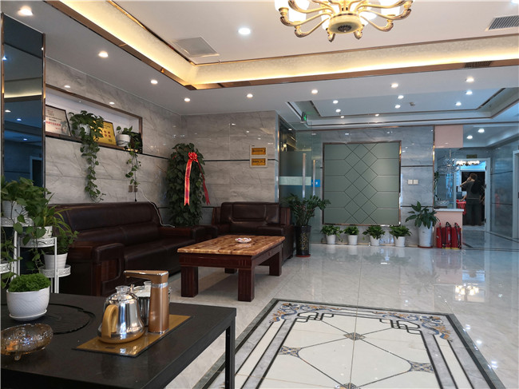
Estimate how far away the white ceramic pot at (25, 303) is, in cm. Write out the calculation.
Opposite edges: (6, 302), (48, 302)
Real span ≈ 15.0 cm
Apparent span = 48 − 6 = 42 px
Focal length ≈ 390 px
Depth = focal length × real span ÷ apparent span = 390 × 15.0 ÷ 42 = 139.3 cm
